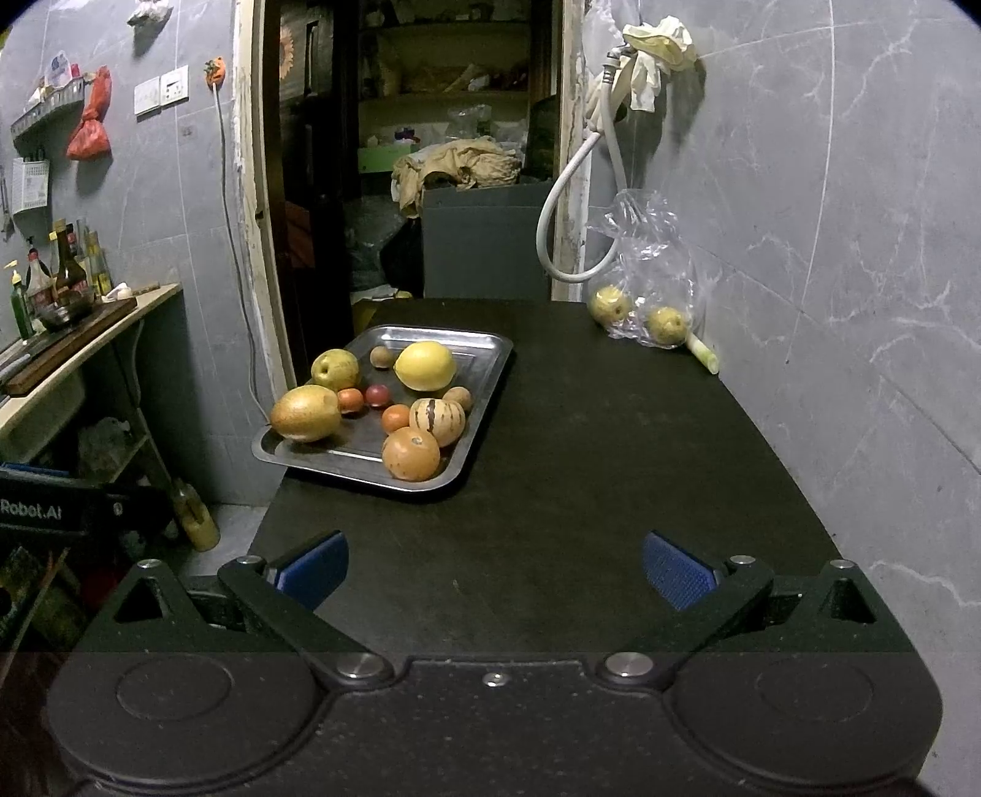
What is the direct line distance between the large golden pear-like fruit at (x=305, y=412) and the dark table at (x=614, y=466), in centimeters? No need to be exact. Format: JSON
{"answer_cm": 28}
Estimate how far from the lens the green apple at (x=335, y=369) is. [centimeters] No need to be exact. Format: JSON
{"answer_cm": 45}
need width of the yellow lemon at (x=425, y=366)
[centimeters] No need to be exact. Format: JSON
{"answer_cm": 6}
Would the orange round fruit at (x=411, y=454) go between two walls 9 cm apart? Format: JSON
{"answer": true}
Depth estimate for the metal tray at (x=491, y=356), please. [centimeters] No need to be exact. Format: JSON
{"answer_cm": 57}
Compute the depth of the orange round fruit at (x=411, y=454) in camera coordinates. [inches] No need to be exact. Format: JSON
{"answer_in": 14}
